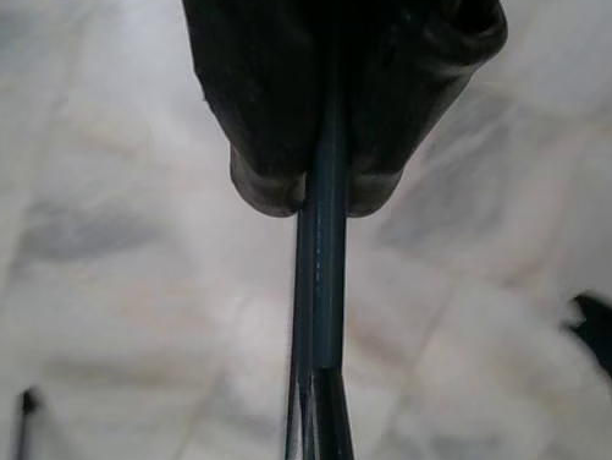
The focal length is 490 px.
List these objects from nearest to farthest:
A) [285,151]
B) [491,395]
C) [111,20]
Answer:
[285,151], [111,20], [491,395]

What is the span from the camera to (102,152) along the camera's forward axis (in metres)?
0.60

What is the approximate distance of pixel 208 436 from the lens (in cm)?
68.4

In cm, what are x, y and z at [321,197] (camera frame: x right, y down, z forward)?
(0.3, -0.5, 7.5)

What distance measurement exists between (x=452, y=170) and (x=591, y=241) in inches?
10.64

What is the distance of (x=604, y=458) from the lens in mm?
775

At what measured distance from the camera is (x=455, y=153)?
63.7 centimetres

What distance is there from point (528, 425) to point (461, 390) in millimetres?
137

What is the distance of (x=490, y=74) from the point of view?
621 mm

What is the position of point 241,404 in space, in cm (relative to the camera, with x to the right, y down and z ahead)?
(-9.1, 24.5, 67.7)

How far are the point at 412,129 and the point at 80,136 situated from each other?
0.61 meters

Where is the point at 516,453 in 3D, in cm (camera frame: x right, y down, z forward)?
(33.5, 35.5, 75.9)

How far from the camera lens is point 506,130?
643 millimetres

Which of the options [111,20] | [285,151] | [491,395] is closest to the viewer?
[285,151]

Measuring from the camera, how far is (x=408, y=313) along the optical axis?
67.8 centimetres

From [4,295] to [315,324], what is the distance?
69.3 cm

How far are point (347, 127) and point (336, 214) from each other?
0.52 inches

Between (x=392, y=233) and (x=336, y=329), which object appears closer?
(x=336, y=329)

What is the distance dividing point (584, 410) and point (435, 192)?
0.45 m

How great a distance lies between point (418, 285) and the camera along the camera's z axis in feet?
2.20

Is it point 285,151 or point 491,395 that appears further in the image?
point 491,395

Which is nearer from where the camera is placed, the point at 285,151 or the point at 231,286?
the point at 285,151

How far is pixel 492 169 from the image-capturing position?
652mm
